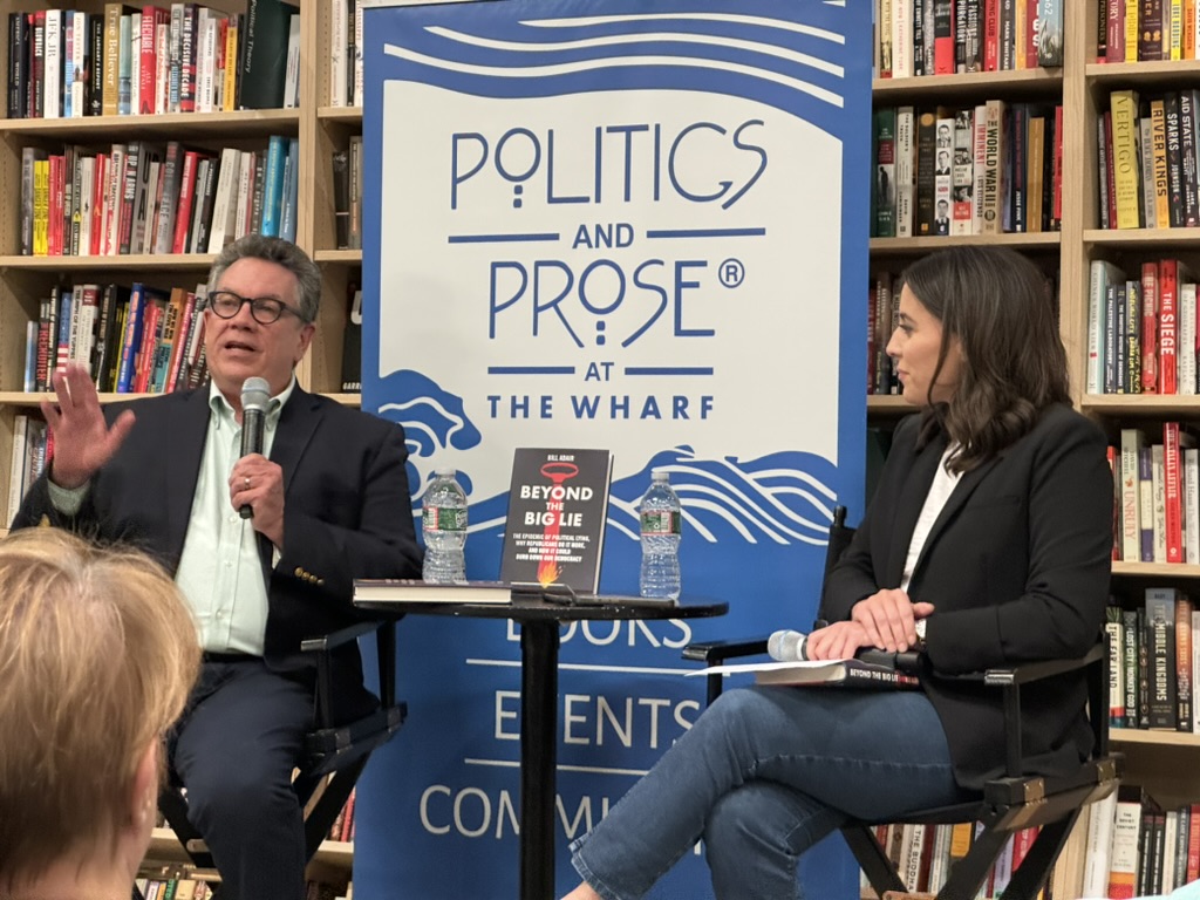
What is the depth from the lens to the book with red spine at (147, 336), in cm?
419.9
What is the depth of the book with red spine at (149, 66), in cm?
417.2
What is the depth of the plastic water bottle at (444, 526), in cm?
313.3
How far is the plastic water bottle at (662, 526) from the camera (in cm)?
300.2
